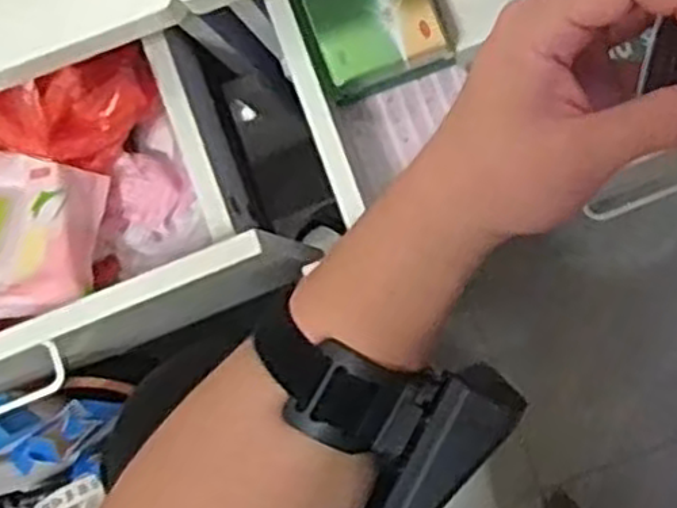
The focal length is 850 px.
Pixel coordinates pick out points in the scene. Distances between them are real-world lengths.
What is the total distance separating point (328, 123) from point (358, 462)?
0.286 meters

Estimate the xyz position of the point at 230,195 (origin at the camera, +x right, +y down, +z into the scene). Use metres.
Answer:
(-0.071, -0.042, 0.616)

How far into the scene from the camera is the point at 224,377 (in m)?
0.361

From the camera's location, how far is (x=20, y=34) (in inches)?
21.51

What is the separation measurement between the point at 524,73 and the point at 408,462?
16.4 centimetres

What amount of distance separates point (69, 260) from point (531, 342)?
19.71 inches

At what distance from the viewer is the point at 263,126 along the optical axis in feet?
2.484

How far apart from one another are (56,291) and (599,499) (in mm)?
583

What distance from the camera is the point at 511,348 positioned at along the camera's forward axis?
3.026 ft

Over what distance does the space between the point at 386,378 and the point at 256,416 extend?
5.1cm

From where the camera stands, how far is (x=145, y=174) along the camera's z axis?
0.658 metres

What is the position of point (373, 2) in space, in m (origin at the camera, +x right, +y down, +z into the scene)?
(0.024, -0.172, 0.577)

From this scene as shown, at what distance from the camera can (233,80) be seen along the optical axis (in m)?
0.736

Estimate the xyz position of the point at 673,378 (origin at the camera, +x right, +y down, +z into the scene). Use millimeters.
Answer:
(356, 134, 872)

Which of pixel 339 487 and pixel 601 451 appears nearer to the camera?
pixel 339 487

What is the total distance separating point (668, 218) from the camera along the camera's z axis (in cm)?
87.5

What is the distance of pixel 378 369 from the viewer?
346 mm

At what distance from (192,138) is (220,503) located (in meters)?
0.307

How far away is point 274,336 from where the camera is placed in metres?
0.355
